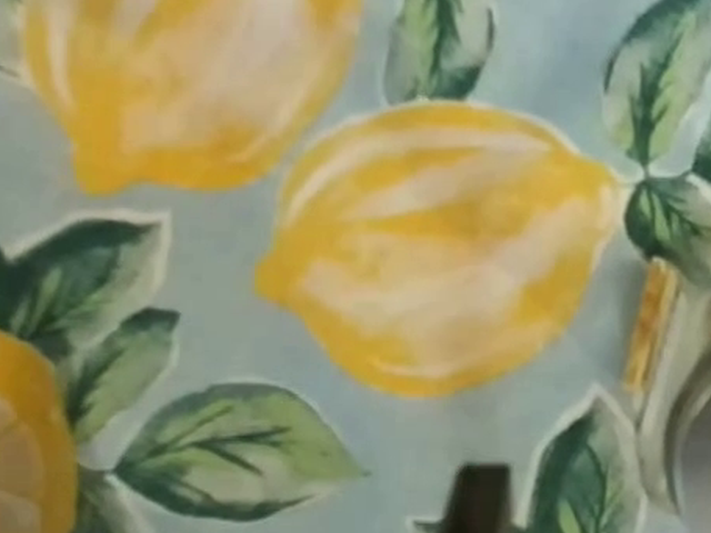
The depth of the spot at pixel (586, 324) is 26.7 cm.
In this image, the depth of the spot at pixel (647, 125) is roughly 25.8 cm.
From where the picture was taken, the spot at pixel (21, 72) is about 28.5 cm away.
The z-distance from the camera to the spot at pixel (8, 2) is 28.3 cm.
